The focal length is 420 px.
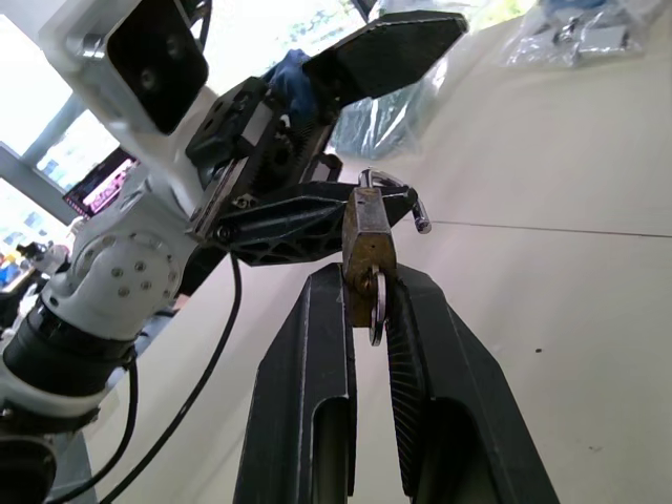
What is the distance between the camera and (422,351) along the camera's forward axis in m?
0.065

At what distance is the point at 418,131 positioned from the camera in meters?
0.520

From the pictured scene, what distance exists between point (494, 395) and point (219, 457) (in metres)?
0.339

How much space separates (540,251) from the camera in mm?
288

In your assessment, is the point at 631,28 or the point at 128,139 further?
the point at 631,28

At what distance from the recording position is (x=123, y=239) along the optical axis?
193 mm

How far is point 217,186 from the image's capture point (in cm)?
14.6

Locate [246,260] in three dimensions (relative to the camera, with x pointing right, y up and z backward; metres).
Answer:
(-0.029, -0.003, -0.144)

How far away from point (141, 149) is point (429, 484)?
143mm

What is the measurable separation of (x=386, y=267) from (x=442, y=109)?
492mm

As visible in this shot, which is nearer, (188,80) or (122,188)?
(188,80)

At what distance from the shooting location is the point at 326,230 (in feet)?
0.400

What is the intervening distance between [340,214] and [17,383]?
7.58 inches

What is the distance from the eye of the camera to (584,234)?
27.4 centimetres

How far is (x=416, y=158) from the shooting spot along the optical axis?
48.8 cm

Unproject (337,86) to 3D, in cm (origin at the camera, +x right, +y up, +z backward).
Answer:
(0.3, 6.9, -17.3)

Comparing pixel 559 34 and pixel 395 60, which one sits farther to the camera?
pixel 559 34

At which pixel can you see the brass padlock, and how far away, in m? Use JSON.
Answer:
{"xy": [368, 245], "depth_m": 0.083}
